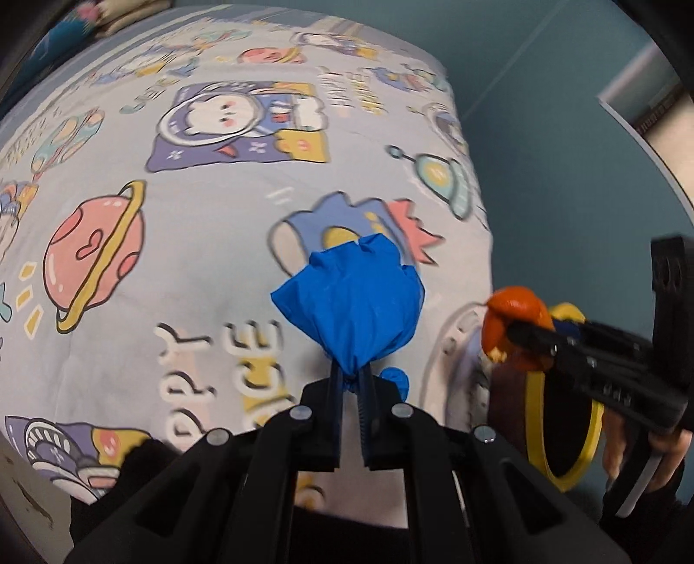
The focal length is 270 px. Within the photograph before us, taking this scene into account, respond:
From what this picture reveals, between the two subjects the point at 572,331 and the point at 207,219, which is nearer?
the point at 572,331

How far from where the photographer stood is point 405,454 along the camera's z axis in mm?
65

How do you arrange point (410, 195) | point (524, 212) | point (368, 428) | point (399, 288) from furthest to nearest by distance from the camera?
point (524, 212), point (410, 195), point (399, 288), point (368, 428)

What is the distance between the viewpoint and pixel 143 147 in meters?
0.241

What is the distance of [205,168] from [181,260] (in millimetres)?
128

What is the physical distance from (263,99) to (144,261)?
1.070 ft

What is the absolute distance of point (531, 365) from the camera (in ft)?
0.501

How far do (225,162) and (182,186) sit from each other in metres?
0.062

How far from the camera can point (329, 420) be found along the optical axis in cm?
7.8

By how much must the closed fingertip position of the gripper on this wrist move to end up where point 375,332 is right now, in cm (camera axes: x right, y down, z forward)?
(1.3, -1.8, -1.4)

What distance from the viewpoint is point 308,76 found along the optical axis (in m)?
0.401

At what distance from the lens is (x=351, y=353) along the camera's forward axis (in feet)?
0.370

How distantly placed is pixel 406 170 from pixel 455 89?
4.516 ft

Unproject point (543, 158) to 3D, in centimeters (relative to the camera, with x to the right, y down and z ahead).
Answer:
(67.5, -46.9, 64.0)

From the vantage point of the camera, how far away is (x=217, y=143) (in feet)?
0.910

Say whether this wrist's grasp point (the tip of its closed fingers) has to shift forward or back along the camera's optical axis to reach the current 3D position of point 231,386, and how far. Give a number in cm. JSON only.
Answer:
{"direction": "forward", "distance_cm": 6.0}

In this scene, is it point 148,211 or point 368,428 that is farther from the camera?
point 148,211

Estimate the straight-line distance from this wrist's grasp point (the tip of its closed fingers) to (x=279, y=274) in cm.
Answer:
13.8

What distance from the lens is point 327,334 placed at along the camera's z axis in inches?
4.46

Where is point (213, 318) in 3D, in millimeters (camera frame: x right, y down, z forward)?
(-113, 20, 205)

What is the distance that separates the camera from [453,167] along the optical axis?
1.377 feet

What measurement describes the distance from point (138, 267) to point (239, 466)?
0.226 meters

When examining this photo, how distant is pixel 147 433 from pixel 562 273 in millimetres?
837

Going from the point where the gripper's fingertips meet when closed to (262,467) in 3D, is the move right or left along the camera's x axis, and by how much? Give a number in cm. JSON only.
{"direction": "left", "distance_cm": 2.1}

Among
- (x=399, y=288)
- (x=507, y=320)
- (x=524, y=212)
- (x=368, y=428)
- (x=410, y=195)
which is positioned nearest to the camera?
(x=368, y=428)

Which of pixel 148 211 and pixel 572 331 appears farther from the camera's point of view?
pixel 148 211

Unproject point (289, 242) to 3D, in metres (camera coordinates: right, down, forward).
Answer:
(-0.058, -0.052, 0.259)
